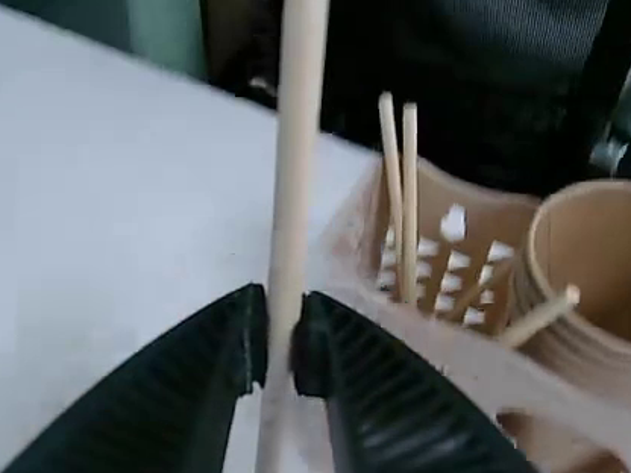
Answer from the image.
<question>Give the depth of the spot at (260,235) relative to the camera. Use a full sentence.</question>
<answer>In this image, the depth of the spot at (260,235) is roughly 49.2 centimetres.</answer>
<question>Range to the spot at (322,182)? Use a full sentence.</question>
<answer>The estimated depth of the spot at (322,182) from the camera is 52.2 centimetres.</answer>
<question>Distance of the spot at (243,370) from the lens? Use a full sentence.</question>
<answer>The camera sees the spot at (243,370) at a depth of 12.0 centimetres.</answer>
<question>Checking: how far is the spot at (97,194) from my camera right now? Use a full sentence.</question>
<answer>From the look of it, the spot at (97,194) is 50.8 centimetres from the camera.</answer>
